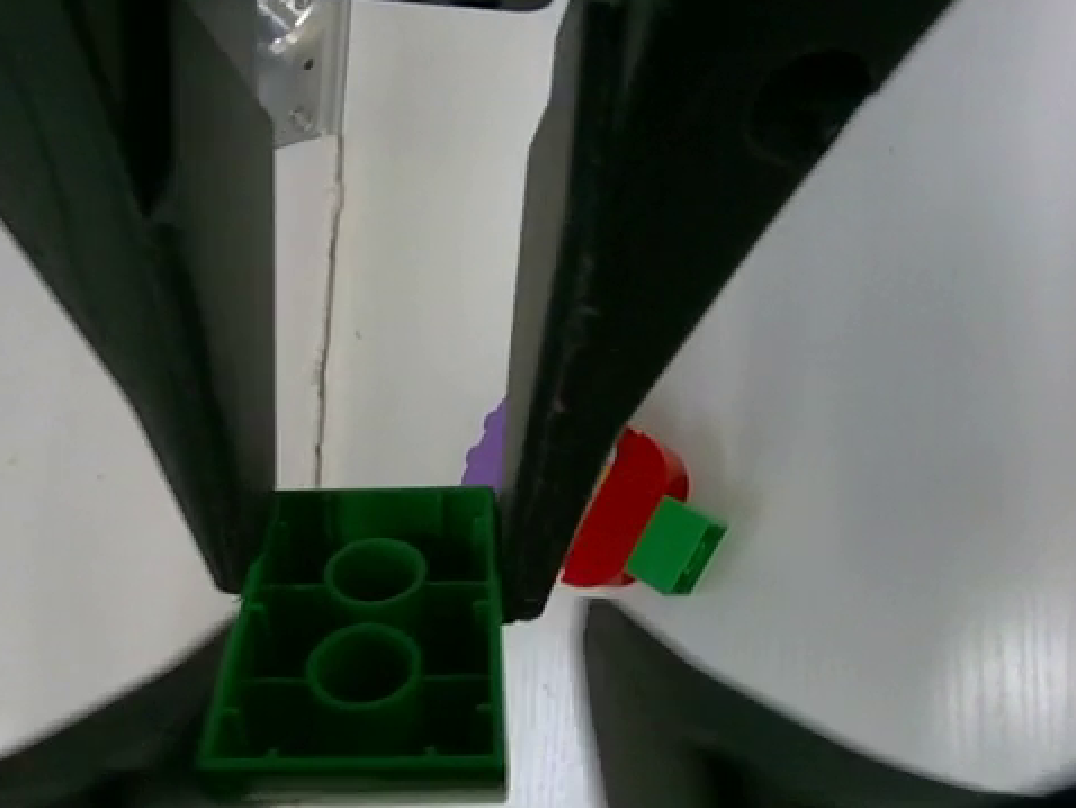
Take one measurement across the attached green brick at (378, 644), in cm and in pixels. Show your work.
Real size ~ 3.2 cm
Endpoints: (228, 646), (501, 643)
Size in pixels = sqrt((501 - 228)**2 + (646 - 643)**2) = 273 px
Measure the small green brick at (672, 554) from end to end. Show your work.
Real size ~ 3.1 cm
Endpoints: (655, 589), (694, 510)
Size in pixels = sqrt((694 - 655)**2 + (589 - 510)**2) = 88 px
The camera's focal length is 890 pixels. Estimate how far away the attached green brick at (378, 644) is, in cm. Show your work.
Depth = focal length * real size / size in pixels = 890 * 3.2 / 273 = 10.4 cm
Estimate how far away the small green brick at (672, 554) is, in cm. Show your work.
Depth = focal length * real size / size in pixels = 890 * 3.1 / 88 = 31.4 cm
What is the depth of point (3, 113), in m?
0.064
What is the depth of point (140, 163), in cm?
6.9
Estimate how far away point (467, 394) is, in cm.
39.8
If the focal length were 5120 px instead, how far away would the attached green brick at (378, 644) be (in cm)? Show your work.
Depth = focal length * real size / size in pixels = 5120 * 3.2 / 273 = 60.0 cm
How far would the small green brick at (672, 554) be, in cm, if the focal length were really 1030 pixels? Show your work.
Depth = focal length * real size / size in pixels = 1030 * 3.1 / 88 = 36.3 cm
